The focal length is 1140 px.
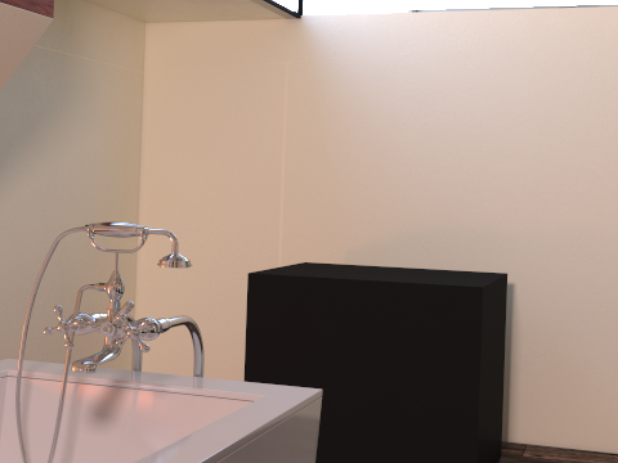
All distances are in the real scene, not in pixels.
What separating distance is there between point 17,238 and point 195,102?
139 centimetres

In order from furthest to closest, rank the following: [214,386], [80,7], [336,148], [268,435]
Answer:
[336,148], [80,7], [214,386], [268,435]

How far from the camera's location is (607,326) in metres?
5.10

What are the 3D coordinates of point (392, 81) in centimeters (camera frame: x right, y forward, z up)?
(38, 531, 69)

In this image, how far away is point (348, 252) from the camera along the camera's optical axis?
17.7 ft

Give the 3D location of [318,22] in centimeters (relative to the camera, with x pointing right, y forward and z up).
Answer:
(5, 541, 99)

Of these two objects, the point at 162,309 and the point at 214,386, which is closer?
the point at 214,386

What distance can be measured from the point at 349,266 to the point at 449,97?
0.95 meters

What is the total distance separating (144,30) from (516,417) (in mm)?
2549

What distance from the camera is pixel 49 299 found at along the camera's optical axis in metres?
4.81

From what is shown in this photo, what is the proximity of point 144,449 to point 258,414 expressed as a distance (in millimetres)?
386

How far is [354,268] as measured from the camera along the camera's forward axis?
4853 millimetres

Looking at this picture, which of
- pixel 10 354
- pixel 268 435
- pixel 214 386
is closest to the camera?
pixel 268 435

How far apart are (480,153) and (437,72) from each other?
420 millimetres

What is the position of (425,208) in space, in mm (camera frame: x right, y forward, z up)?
(524, 5282, 105)

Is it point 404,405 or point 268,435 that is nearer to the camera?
point 268,435

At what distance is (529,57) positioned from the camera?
16.9ft

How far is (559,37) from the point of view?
5118 millimetres

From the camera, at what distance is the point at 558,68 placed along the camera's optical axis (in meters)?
5.12

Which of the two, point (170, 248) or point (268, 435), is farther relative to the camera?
point (170, 248)

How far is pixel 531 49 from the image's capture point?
5.15 m

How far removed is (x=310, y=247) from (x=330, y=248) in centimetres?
9

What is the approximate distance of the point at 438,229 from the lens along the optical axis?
208 inches
